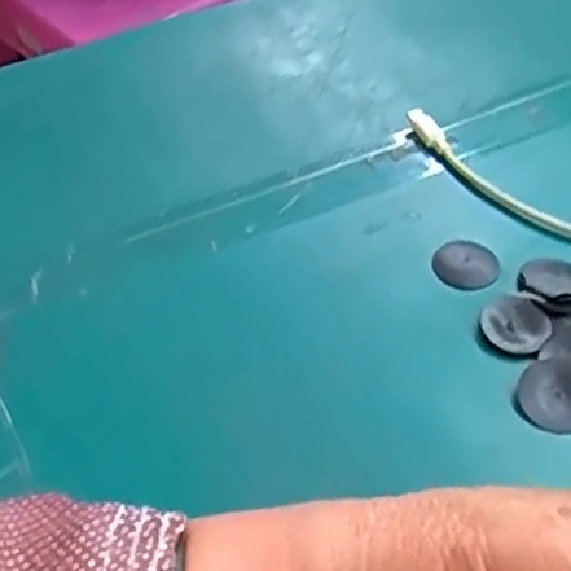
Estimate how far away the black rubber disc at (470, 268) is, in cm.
38.1
